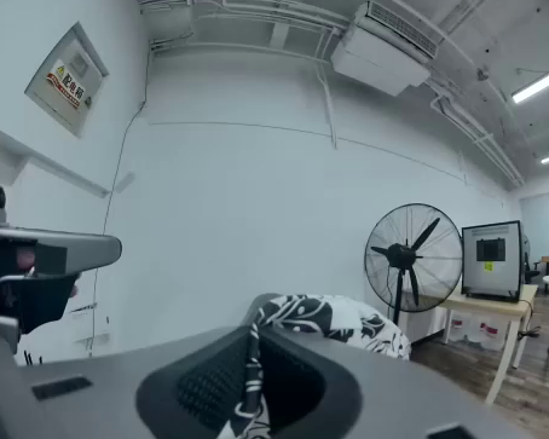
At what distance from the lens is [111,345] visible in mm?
862

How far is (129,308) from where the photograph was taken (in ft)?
3.213

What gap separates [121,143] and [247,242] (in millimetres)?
1270

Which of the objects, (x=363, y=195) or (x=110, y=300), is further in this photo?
(x=363, y=195)

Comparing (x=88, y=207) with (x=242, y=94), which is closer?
(x=88, y=207)

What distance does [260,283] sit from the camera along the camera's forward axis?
4.147ft

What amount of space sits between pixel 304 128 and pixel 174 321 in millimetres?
1921

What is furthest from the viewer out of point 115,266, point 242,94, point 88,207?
point 242,94

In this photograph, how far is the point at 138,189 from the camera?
1166 mm

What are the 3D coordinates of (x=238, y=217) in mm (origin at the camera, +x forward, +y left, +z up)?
(1318, 260, 20)

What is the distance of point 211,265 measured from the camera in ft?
3.942

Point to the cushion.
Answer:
(344, 325)

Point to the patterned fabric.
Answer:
[244,412]

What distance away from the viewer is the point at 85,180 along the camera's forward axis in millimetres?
777

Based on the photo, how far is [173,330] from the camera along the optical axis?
1037 mm

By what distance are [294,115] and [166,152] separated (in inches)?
46.73

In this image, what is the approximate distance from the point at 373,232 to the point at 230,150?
137.6cm

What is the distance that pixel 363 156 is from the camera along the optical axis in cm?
173.0

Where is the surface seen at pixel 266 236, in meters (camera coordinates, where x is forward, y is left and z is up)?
(1.342, 0.057, -0.125)
